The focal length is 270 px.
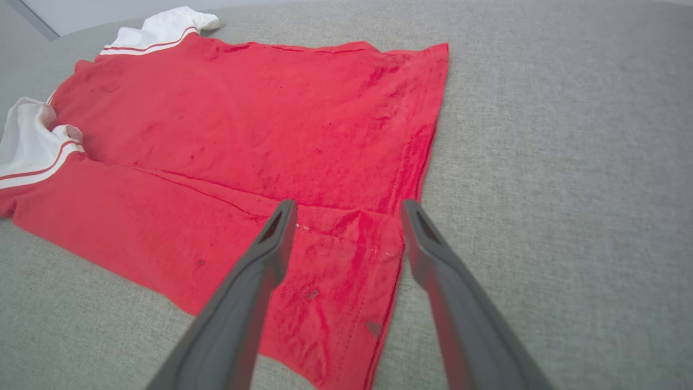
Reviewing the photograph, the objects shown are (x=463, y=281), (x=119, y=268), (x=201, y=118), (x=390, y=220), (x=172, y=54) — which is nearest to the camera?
(x=463, y=281)

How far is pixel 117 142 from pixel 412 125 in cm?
27.2

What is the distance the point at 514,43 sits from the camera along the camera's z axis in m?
0.22

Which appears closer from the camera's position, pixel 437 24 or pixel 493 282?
pixel 493 282

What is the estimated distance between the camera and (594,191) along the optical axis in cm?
15.3

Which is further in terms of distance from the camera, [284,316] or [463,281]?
[284,316]

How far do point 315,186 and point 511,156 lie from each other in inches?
5.15

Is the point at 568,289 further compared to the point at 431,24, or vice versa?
the point at 431,24

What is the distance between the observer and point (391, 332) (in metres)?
0.14

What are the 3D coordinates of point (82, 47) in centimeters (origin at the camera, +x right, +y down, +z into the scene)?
(-44.6, -24.6, 42.5)

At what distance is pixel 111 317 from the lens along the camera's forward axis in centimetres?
17.5

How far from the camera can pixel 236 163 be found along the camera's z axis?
0.20m

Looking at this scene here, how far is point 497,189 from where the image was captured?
162 millimetres

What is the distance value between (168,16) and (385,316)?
47.3 centimetres

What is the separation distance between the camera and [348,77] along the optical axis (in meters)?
0.23

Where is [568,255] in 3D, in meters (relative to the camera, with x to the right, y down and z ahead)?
(0.123, 0.035, 0.140)

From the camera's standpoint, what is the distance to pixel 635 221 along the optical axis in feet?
0.46

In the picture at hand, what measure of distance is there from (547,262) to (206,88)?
311 mm

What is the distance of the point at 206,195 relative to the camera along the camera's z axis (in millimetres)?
191

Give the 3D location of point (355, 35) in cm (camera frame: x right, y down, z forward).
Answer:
(1.2, -16.0, 26.8)

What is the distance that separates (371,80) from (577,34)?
0.617 ft

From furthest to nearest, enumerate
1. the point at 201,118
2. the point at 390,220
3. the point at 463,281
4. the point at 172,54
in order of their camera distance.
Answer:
the point at 172,54, the point at 201,118, the point at 390,220, the point at 463,281

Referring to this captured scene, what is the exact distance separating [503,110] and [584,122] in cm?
5.3
